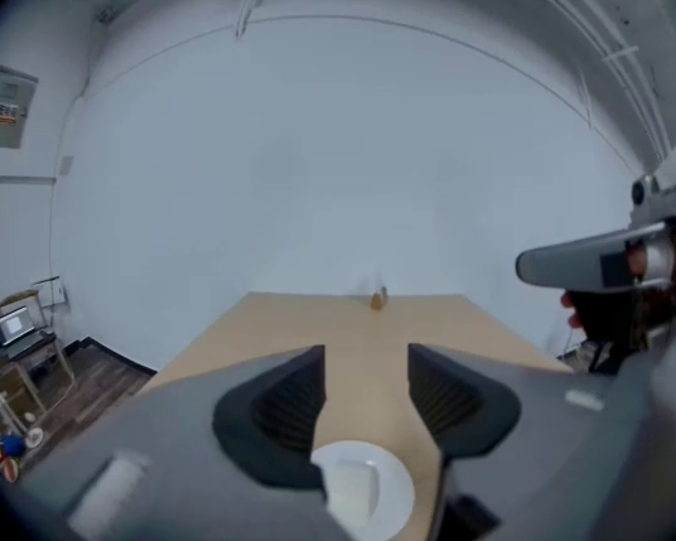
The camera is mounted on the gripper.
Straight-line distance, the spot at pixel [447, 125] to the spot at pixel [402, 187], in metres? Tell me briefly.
Just about 0.354m.

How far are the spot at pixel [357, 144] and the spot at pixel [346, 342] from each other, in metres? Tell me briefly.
Looks like 0.688m.

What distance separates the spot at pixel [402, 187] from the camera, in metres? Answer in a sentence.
That's 0.673m.

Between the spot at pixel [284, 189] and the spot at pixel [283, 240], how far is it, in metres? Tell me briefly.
Estimated: 0.196m.

